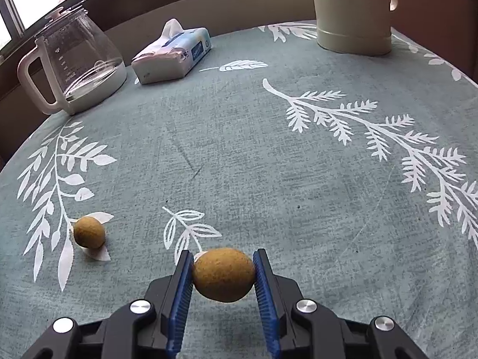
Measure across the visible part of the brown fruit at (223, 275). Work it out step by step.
Actual span ≈ 2.4 cm
Edge pixels: (223, 247), (223, 302)
Apparent span = 302 - 247 = 55 px
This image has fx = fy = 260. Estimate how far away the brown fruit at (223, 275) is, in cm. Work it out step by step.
Depth = focal length * actual span / apparent span = 260 * 2.4 / 55 = 11.3 cm
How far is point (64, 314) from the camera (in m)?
0.15
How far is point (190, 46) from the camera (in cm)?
37.2
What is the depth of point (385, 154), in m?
0.17
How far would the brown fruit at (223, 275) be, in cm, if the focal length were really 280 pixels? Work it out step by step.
Depth = focal length * actual span / apparent span = 280 * 2.4 / 55 = 12.2 cm
